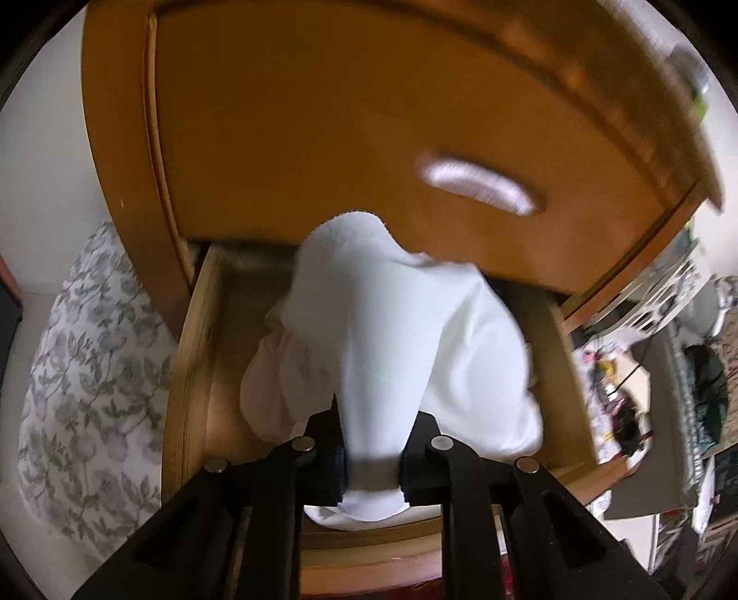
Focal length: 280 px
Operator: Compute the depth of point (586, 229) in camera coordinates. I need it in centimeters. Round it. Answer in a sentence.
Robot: Measured from the camera, point (586, 229) is 19 centimeters away.
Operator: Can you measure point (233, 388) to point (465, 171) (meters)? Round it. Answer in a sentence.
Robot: The Euclidean distance from point (233, 388) to point (465, 171) measures 0.23 meters.
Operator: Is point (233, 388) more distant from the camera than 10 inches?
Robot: Nope
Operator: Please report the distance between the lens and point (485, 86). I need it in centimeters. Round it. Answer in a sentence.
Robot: Point (485, 86) lies at roughly 10 centimeters from the camera.
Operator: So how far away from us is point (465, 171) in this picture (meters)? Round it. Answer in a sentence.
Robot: In camera coordinates, point (465, 171) has a depth of 0.15 meters.
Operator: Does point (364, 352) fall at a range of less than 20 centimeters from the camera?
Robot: Yep
